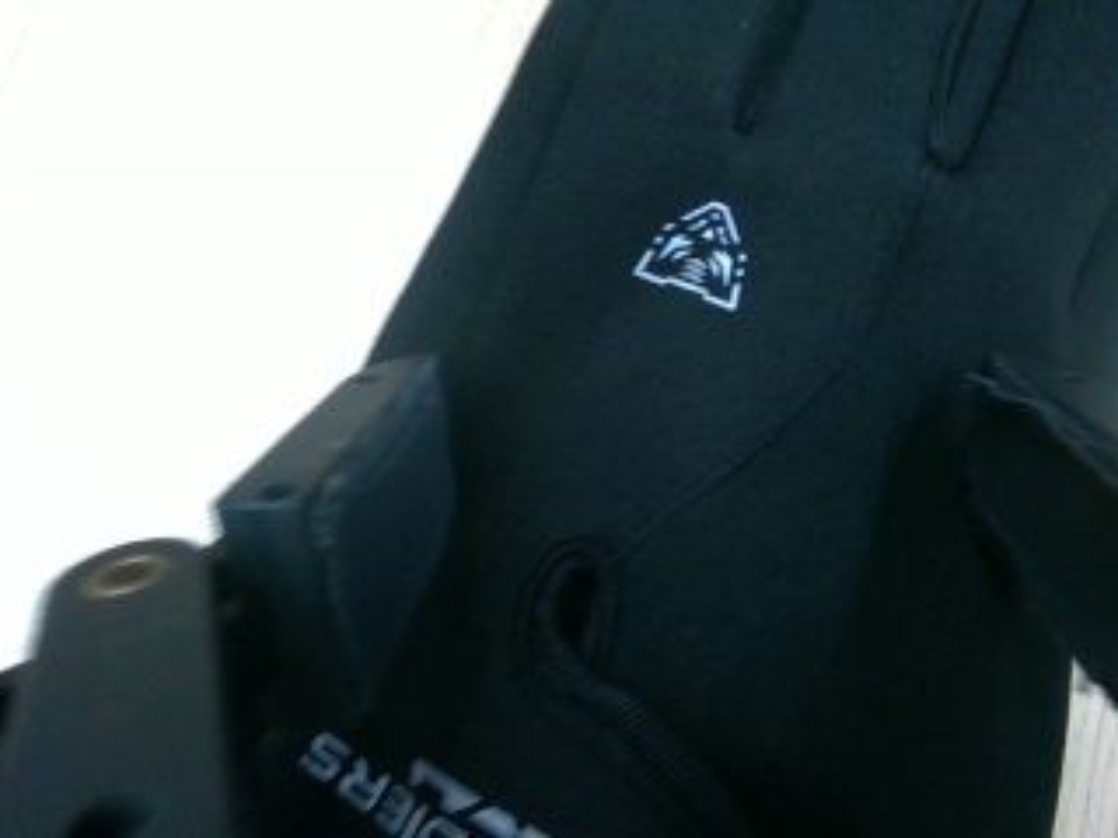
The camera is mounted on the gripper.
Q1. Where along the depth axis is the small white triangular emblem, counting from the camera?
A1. 0.10 m

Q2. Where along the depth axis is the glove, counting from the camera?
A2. 0.10 m

